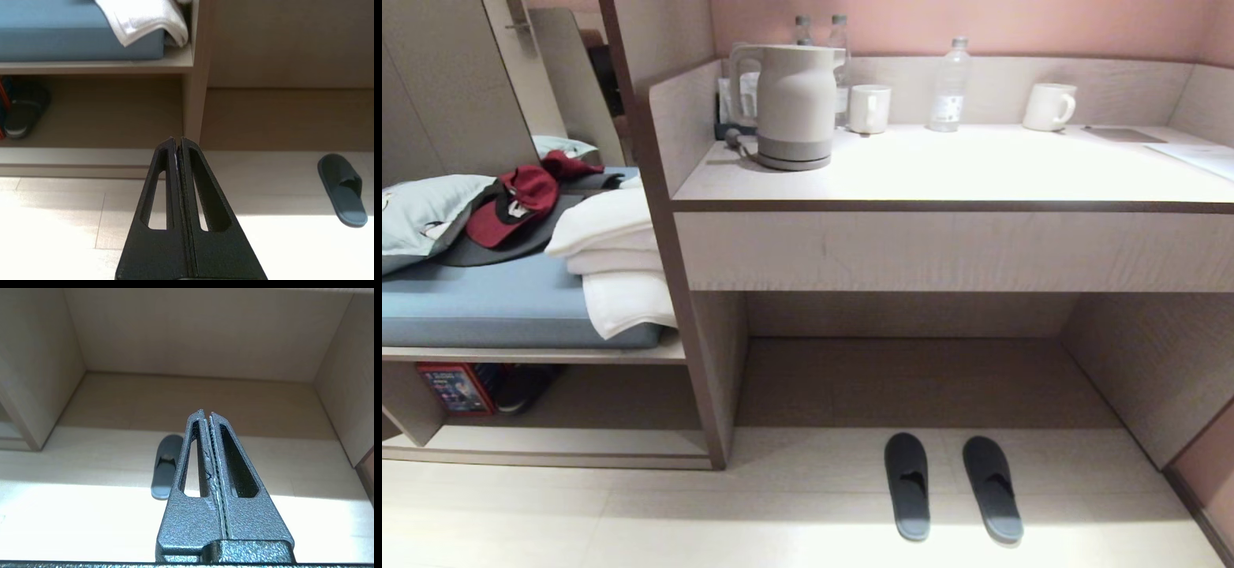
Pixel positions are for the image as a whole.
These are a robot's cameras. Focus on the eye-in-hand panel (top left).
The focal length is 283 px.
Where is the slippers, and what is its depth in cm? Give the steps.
Pixel: (343, 189)
Edge pixels: (329, 153), (362, 226)
Apparent size = sqrt((362 - 329)**2 + (226 - 153)**2) = 80 px
True size ~ 26.7 cm
Distance = focal length * true size / apparent size = 283 * 26.7 / 80 = 94.5 cm
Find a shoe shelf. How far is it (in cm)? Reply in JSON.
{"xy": [69, 157], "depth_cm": 94.6}
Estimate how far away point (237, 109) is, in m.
1.18
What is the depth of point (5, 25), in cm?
62.4
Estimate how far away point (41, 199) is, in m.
0.93
